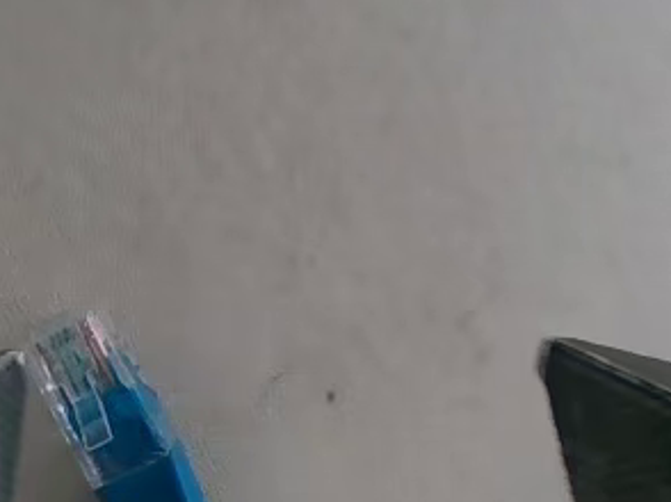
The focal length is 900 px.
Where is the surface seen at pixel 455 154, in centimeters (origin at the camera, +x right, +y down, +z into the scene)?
(1.8, -1.5, 14.3)

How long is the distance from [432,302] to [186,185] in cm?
4.1

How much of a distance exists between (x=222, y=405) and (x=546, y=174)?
63 millimetres

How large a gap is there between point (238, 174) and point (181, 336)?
0.082 ft

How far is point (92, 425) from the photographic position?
0.374ft

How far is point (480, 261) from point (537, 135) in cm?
2.3

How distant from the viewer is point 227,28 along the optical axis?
13.2 cm

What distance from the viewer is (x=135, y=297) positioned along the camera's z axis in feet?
0.40

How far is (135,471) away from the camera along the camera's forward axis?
0.11 meters

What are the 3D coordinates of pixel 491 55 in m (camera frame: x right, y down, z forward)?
(0.024, -0.030, 0.146)

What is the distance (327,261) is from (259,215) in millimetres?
12

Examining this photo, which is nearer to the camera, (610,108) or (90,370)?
(90,370)

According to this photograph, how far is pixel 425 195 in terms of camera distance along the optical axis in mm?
140

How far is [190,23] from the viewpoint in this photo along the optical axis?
130 millimetres

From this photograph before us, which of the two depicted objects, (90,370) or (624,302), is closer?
(90,370)

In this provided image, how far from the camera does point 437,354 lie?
13.7 centimetres

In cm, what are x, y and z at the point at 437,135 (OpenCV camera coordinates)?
(1.5, -1.7, 14.2)

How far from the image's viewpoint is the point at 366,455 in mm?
131

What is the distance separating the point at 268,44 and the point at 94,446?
0.207 ft

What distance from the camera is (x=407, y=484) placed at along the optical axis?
132 mm
